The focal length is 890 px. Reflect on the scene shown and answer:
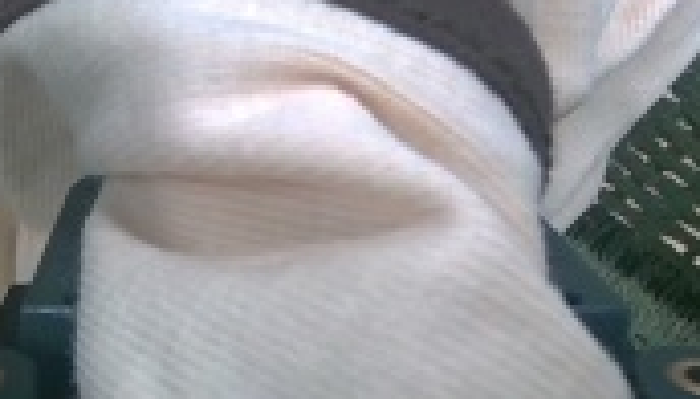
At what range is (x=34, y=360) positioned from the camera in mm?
71

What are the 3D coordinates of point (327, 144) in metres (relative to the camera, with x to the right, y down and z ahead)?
(-0.002, -0.004, 0.066)

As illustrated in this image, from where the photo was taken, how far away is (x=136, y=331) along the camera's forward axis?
0.066 metres

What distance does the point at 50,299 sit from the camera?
0.238ft

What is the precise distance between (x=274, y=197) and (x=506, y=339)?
1.9cm

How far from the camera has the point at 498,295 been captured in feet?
0.209

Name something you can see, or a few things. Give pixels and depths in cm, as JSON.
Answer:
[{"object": "pink cloth", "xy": [307, 156], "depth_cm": 6.5}]

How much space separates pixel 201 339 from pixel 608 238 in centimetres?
27.5

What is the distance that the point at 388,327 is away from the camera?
0.062 m

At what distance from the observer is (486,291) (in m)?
0.064

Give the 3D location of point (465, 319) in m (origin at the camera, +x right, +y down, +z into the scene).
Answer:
(0.008, 0.008, 0.062)

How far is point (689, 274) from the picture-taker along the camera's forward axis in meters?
0.319

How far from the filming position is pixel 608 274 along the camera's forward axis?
317 millimetres

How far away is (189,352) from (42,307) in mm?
16
